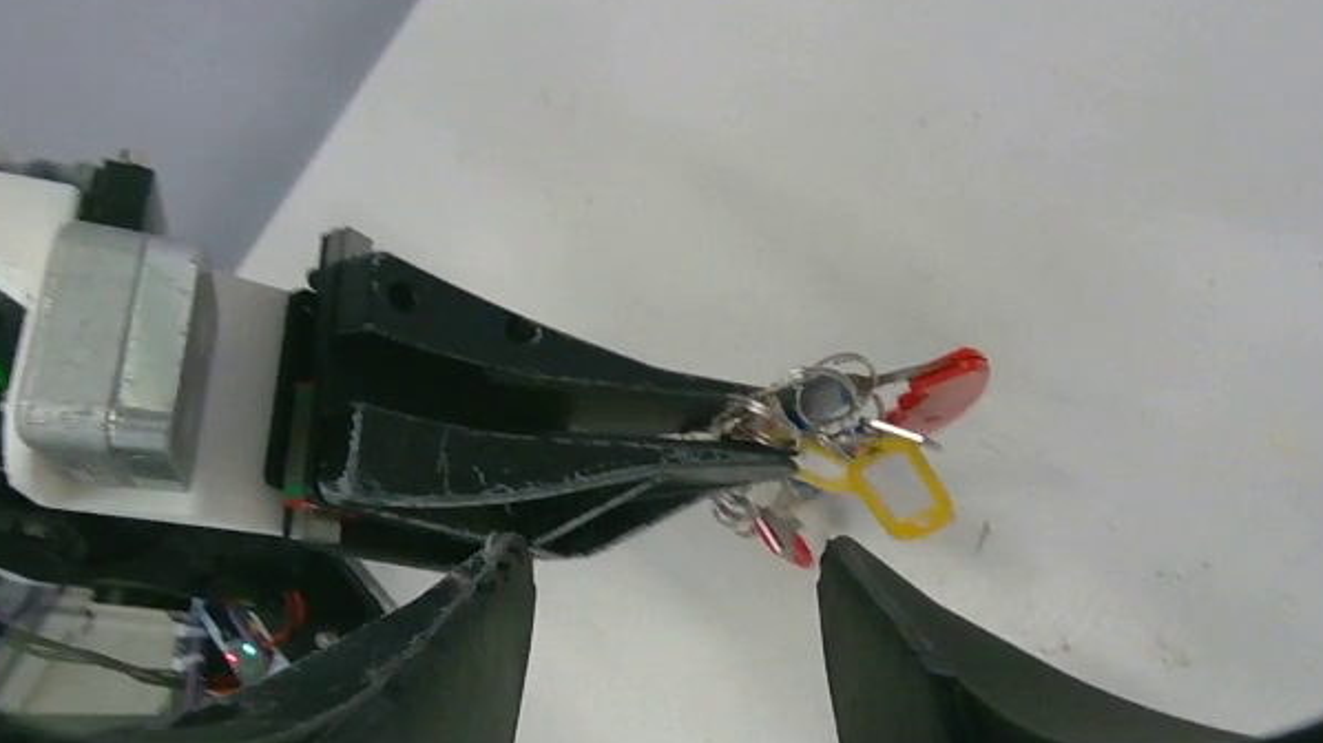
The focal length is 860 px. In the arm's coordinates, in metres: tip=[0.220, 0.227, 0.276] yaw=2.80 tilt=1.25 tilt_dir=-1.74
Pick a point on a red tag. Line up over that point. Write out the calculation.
Red tag: at (950, 385)
Spot straight below the gripper: (961, 665)
Gap right in the image ≈ 0.033 m
Gap up in the image ≈ 0.064 m
Image right, in the arm's axes = (cos(yaw), sin(yaw)) = (cos(2.80), sin(2.80)) = (-0.942, 0.335)
Image up, in the arm's axes = (-sin(yaw), cos(yaw)) = (-0.335, -0.942)
Move = gap right * image right + gap up * image up = 0.033 * (-0.942, 0.335) + 0.064 * (-0.335, -0.942) = (-0.053, -0.049) m
Goal = tip + move = (0.220, 0.227) + (-0.053, -0.049) = (0.167, 0.178) m
Distance to move = sqrt((-0.053)^2 + (-0.049)^2) = 0.072 m
Lined up before the move (within 0.02 m)? 0.072 >= 0.02, so no
